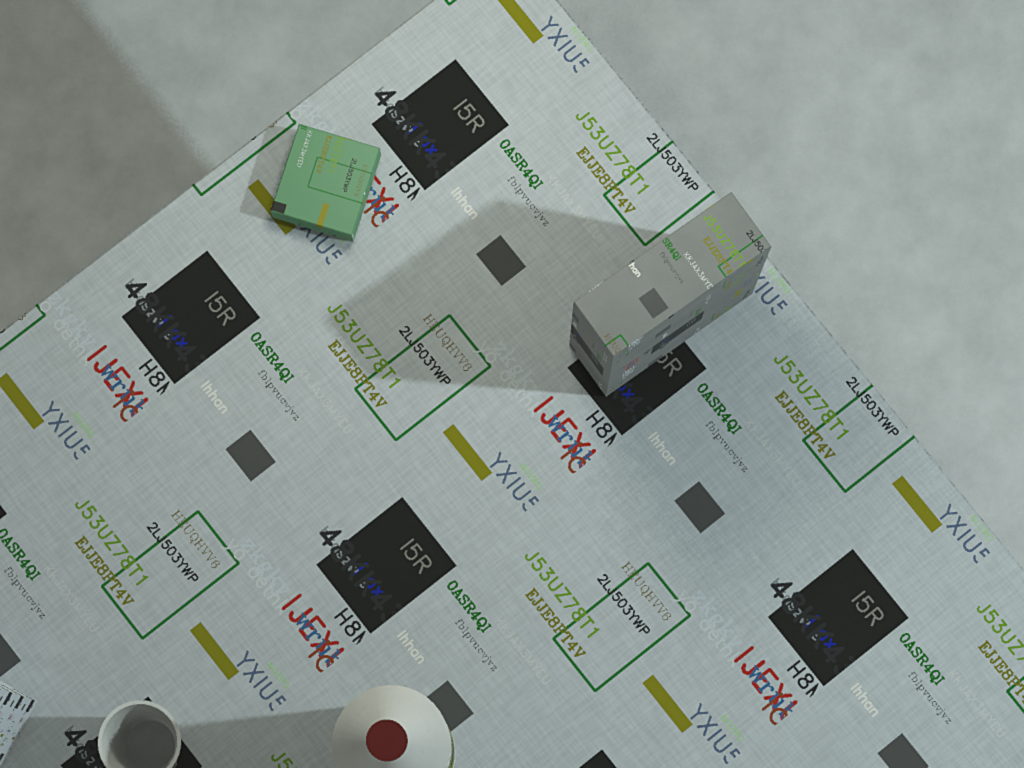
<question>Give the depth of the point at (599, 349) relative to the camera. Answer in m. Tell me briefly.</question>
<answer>The point at (599, 349) sits 2.5 m from the camera.</answer>
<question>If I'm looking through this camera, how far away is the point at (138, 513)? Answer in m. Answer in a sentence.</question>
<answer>In this image, the depth of the point at (138, 513) is roughly 2.7 m.</answer>
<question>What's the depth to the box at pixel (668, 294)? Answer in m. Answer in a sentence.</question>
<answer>The picture puts the box at pixel (668, 294) at a depth of 2.5 m.</answer>
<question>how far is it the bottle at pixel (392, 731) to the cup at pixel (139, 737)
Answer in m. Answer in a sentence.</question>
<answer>The bottle at pixel (392, 731) and the cup at pixel (139, 737) are 0.4 m apart.</answer>
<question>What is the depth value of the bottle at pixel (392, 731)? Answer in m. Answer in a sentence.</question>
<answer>Seen from the camera, the bottle at pixel (392, 731) lies at a depth of 2.3 m.</answer>
